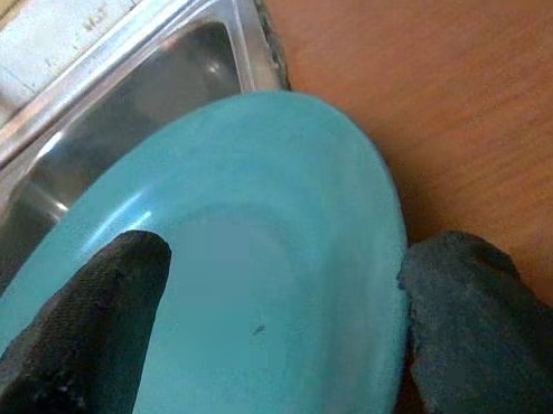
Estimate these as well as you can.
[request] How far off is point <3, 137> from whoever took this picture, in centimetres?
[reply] 58.7 cm
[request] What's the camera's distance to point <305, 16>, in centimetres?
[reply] 30.9 cm
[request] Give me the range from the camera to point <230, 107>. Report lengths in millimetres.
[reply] 217 mm
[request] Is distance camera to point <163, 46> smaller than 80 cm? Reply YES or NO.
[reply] YES
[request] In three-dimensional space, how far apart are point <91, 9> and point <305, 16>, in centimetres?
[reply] 31.9 cm
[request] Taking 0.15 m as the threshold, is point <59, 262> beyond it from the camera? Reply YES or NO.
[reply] YES
